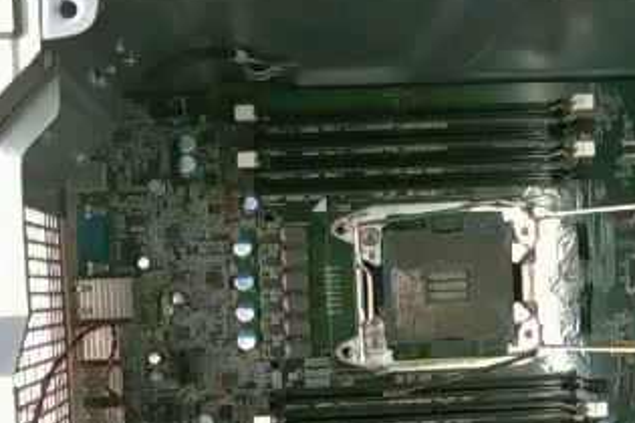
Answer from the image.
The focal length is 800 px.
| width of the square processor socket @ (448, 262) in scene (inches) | 2.3 |
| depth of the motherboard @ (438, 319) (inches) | 14.1 |
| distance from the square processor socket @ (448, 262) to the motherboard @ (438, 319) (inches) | 1.0 |
